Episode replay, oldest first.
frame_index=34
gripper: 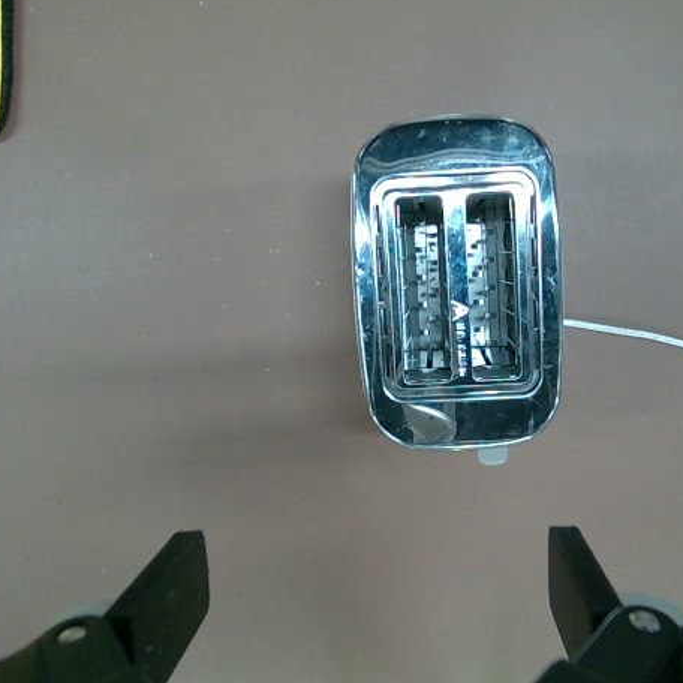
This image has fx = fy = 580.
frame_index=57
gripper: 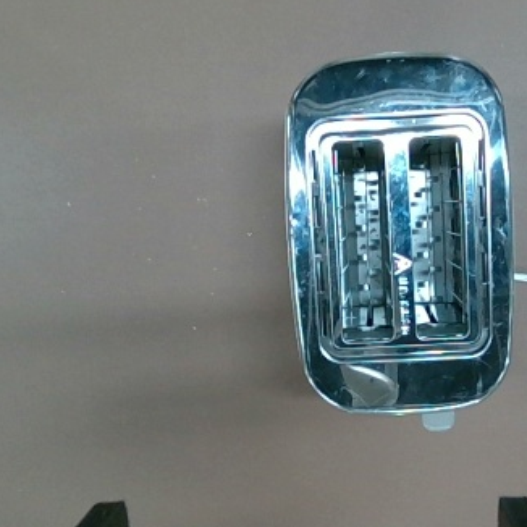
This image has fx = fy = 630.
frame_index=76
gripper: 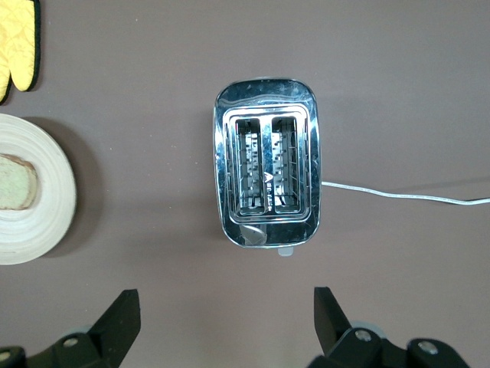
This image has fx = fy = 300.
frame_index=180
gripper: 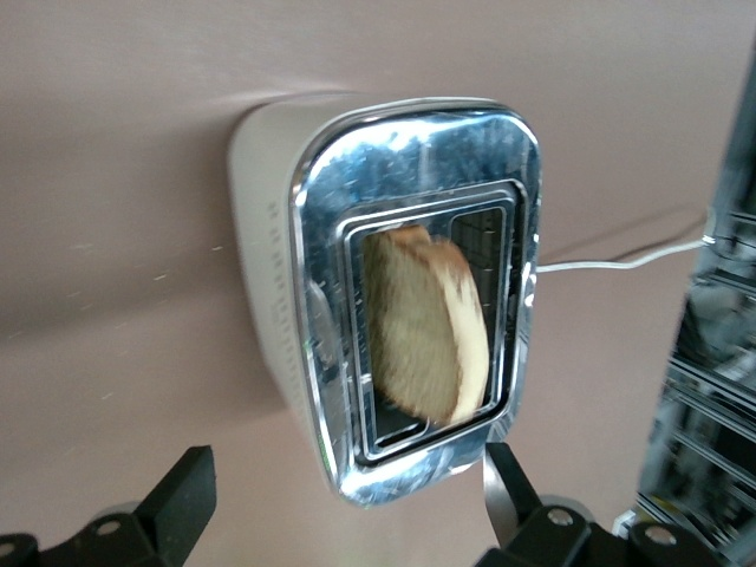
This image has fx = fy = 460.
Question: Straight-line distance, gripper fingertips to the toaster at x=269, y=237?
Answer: 0.119 meters

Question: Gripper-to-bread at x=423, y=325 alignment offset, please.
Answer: right: 0.032 meters, up: 0.033 meters

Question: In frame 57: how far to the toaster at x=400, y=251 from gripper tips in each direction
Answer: right: 0.044 meters, up: 0.049 meters, forward: 0.281 meters

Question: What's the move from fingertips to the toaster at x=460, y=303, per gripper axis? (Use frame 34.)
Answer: right: 0.046 meters, up: 0.046 meters, forward: 0.282 meters

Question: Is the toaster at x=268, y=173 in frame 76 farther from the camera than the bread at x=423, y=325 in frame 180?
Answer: yep

